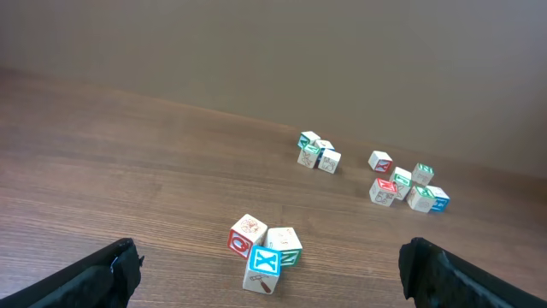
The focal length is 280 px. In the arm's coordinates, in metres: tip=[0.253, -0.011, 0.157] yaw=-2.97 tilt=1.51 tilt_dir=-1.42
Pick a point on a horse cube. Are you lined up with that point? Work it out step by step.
Horse cube: pixel (248, 231)
Spot straight below the gripper: below the picture
Offset right in the picture ≈ 0.008 m
Offset up in the picture ≈ 0.148 m
Picture right, in the arm's axes = (cos(yaw), sin(yaw)) = (cos(-2.97), sin(-2.97)) = (-0.985, -0.171)
Picture up, in the arm's axes = (-sin(yaw), cos(yaw)) = (0.171, -0.985)
Move = offset right × picture right + offset up × picture up = 0.008 × (-0.985, -0.171) + 0.148 × (0.171, -0.985) = (0.017, -0.147) m
Target = tip + move = (0.253, -0.011) + (0.017, -0.147) = (0.270, -0.158) m
Length of the move = √(0.017² + (-0.147)²) = 0.148 m
Lined up (within 0.02 m)? 0.148 ≥ 0.02, so no
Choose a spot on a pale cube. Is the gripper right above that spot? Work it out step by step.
Pale cube: pixel (382, 192)
Spot straight below the gripper: below the picture
Offset right in the picture ≈ 0.215 m
Offset up in the picture ≈ 0.287 m
Picture right, in the arm's axes = (cos(yaw), sin(yaw)) = (cos(-2.97), sin(-2.97)) = (-0.985, -0.171)
Picture up, in the arm's axes = (-sin(yaw), cos(yaw)) = (0.171, -0.985)
Move = offset right × picture right + offset up × picture up = 0.215 × (-0.985, -0.171) + 0.287 × (0.171, -0.985) = (-0.163, -0.319) m
Target = tip + move = (0.253, -0.011) + (-0.163, -0.319) = (0.090, -0.330) m
Length of the move = √((-0.163)² + (-0.319)²) = 0.358 m
Lined up (within 0.02 m)? 0.358 ≥ 0.02, so no
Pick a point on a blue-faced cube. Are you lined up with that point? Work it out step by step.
Blue-faced cube: pixel (262, 269)
Spot straight below the gripper: below the picture
Offset right in the picture ≈ 0.026 m
Offset up in the picture ≈ 0.104 m
Picture right, in the arm's axes = (cos(yaw), sin(yaw)) = (cos(-2.97), sin(-2.97)) = (-0.985, -0.171)
Picture up, in the arm's axes = (-sin(yaw), cos(yaw)) = (0.171, -0.985)
Move = offset right × picture right + offset up × picture up = 0.026 × (-0.985, -0.171) + 0.104 × (0.171, -0.985) = (-0.008, -0.107) m
Target = tip + move = (0.253, -0.011) + (-0.008, -0.107) = (0.245, -0.118) m
Length of the move = √((-0.008)² + (-0.107)²) = 0.107 m
Lined up (within 0.02 m)? 0.107 ≥ 0.02, so no
